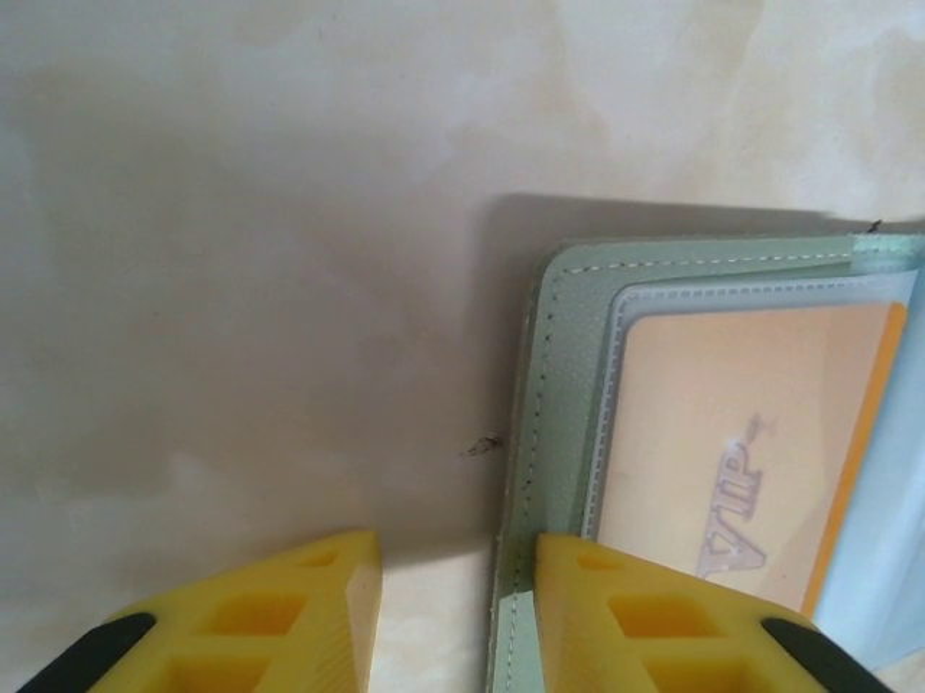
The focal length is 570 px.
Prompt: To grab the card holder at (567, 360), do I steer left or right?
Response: right

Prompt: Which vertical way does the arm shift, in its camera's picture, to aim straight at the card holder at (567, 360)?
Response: up

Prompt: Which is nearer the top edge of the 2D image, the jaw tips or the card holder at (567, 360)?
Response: the card holder at (567, 360)

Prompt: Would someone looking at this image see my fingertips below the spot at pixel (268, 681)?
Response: no

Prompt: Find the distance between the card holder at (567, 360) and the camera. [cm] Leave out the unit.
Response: 8.2

